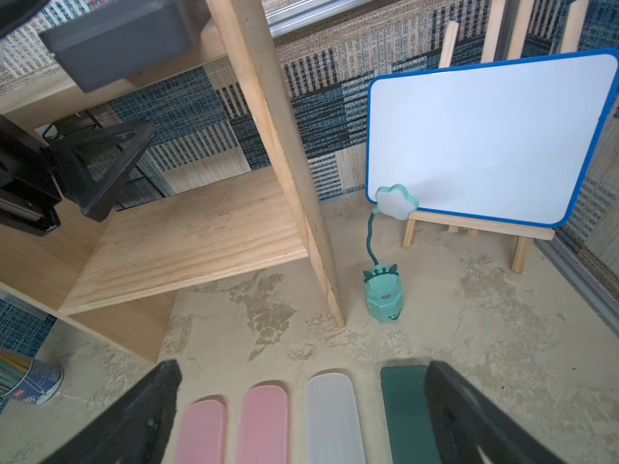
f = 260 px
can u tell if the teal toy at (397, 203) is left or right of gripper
right

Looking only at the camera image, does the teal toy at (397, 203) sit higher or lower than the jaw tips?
higher

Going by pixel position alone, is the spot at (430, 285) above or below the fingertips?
above

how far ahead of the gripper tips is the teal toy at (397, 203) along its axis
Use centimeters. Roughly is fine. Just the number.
22

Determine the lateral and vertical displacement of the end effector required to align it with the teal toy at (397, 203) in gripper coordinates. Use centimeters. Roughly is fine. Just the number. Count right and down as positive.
[11, 2]

